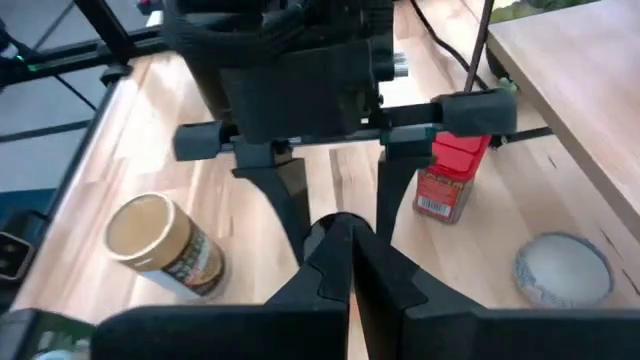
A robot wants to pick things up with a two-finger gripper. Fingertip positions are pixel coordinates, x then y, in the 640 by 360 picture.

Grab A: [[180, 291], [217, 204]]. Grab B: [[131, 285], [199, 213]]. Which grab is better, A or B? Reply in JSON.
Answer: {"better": "B", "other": "slips"}

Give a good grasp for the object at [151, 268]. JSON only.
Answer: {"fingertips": [[122, 282], [194, 205]]}

